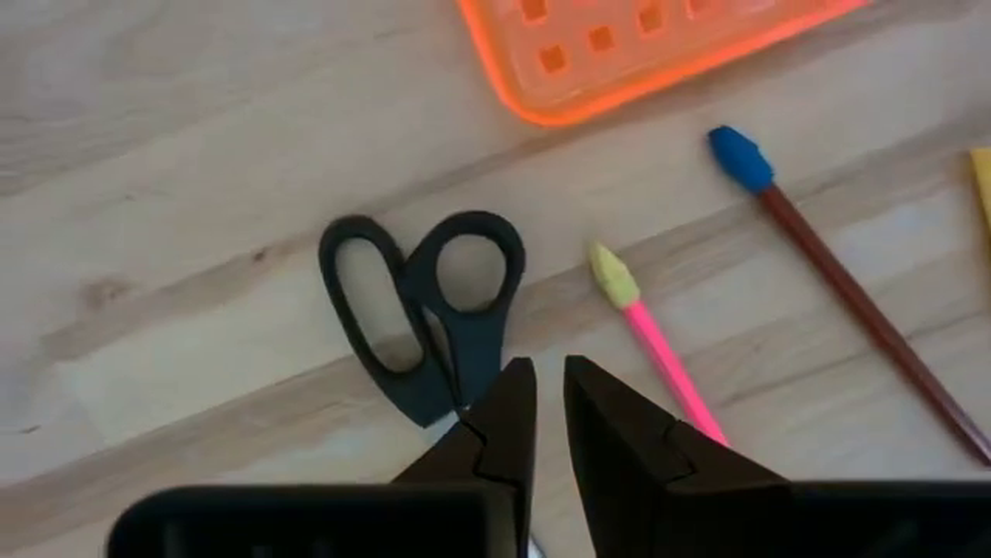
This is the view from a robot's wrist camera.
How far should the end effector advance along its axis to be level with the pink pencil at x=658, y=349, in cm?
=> about 7.3cm
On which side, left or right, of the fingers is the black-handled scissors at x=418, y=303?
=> left
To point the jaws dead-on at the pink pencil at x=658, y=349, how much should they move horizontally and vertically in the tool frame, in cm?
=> right: 5.0cm; down: 3.2cm
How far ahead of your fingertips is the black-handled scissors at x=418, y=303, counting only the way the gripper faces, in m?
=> about 0.068m
